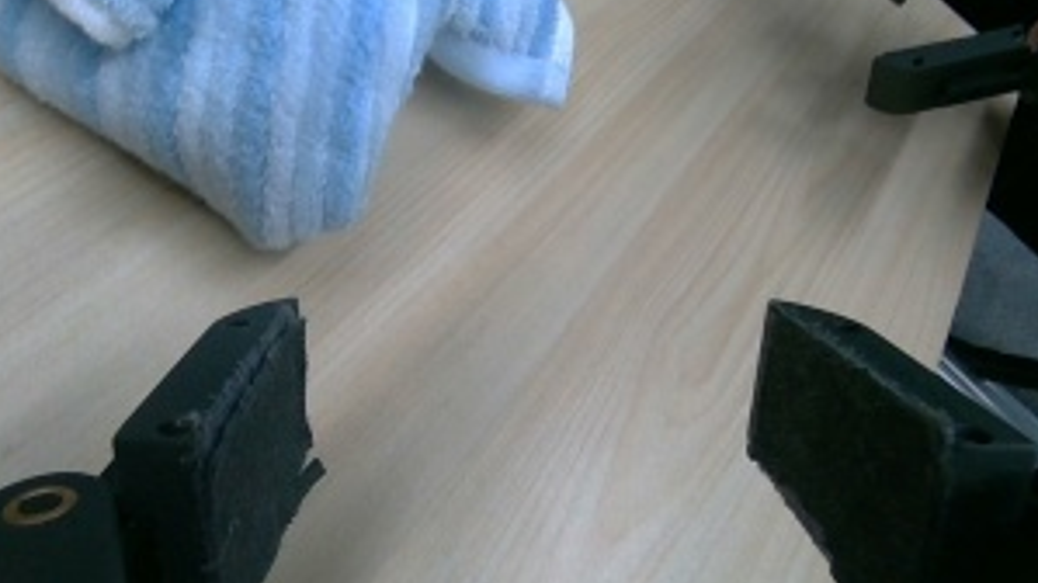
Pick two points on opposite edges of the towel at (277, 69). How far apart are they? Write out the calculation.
Real span ≈ 13.3 cm
Opposite edges: (1, 69), (571, 69)
Span in pixels = 571 - 1 = 570 px
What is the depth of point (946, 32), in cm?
36.8
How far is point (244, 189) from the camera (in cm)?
14.7
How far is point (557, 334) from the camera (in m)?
0.19
